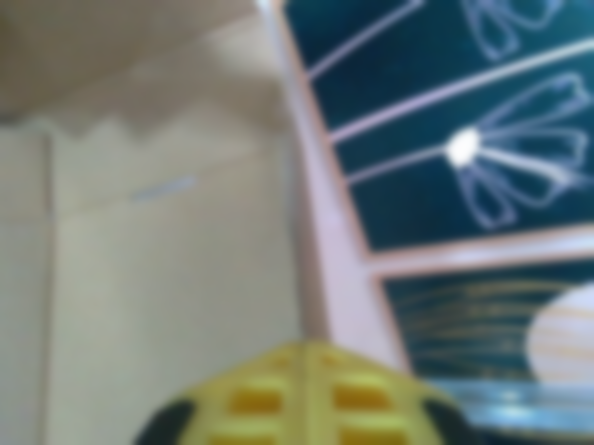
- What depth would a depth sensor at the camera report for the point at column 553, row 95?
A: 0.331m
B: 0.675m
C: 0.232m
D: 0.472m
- A
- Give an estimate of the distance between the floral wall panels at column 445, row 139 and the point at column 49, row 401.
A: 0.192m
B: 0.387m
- B
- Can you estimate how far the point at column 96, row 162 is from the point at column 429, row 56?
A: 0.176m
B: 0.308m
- B
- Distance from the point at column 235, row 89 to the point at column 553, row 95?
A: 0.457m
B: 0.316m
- B
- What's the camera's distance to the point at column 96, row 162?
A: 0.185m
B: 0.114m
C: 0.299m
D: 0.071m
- A
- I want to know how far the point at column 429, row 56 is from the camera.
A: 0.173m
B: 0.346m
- B
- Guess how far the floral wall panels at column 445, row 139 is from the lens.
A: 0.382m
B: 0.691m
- A
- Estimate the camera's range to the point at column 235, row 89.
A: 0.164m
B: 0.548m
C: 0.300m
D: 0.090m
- A
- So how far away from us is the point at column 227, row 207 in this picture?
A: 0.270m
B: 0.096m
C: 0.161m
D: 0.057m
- C
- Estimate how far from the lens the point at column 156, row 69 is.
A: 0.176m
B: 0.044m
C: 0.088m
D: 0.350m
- A
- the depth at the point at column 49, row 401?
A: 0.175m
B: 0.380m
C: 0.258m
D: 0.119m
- A
